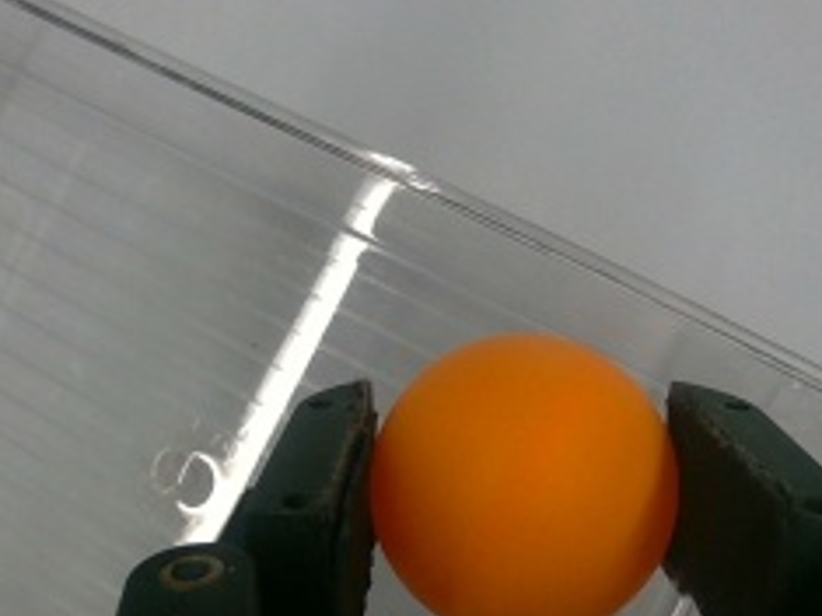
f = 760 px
Prompt: Would the orange ball go between two walls 0.08 m apart? True or false?
Response: True

Prompt: Quick one: depth of the orange ball (m)? Roughly is fine. Just the number.
Response: 0.08

